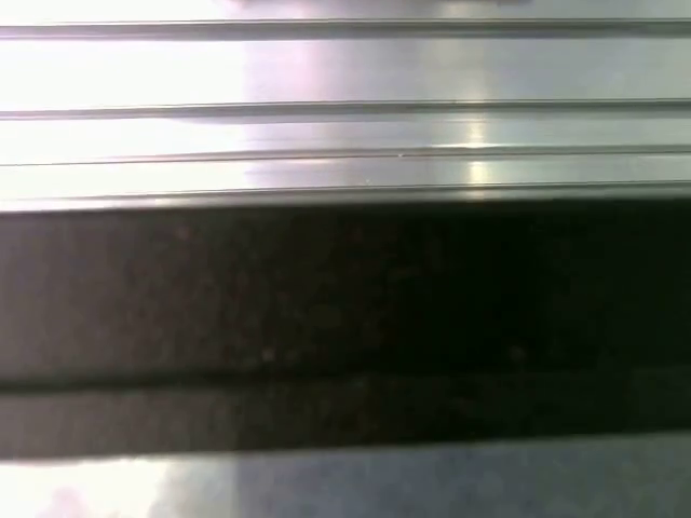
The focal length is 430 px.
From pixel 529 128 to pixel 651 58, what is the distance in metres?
0.068

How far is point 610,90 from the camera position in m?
0.204

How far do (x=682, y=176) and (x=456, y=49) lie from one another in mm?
127

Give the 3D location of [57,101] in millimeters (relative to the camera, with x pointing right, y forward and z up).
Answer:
(-131, 194, 74)

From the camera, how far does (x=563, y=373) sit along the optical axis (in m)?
0.196

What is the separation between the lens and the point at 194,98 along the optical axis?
0.196m

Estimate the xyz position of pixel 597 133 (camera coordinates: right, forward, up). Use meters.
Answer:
(0.123, 0.205, 0.063)

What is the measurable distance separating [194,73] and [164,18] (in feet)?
0.093

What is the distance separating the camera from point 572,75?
0.203 metres

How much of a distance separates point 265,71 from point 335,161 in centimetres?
5.2

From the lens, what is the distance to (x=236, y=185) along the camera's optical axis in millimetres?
200

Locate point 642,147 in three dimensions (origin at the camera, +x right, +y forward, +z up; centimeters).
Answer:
(14.6, 20.7, 5.7)

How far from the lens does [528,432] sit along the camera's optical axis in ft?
0.623

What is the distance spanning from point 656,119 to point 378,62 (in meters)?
0.138

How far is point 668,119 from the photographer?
0.206 meters

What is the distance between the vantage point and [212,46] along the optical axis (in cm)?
19.6

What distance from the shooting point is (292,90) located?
0.198 meters
